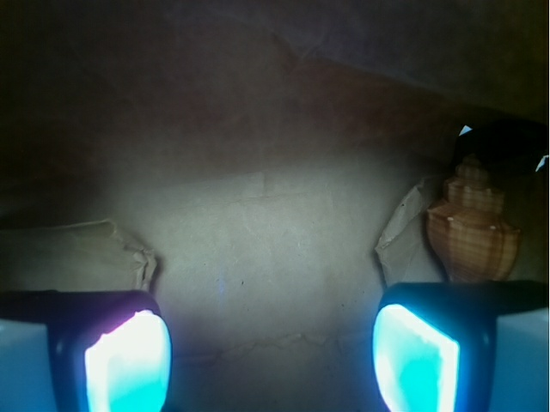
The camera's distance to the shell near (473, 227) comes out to one hundred four millimetres.
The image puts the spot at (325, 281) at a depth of one hundred twenty-two millimetres.
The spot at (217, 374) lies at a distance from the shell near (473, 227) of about one hundred fifteen millimetres.
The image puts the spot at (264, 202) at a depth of one hundred twenty-six millimetres.
